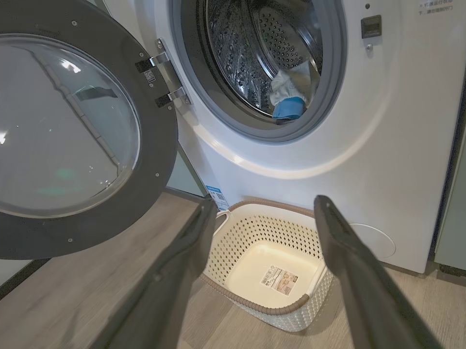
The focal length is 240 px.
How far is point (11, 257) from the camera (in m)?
0.366
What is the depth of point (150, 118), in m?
0.466
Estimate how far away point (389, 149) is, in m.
0.325
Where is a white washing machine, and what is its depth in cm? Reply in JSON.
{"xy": [360, 153], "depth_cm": 35.5}
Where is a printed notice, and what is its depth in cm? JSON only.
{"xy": [278, 280], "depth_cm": 55.5}
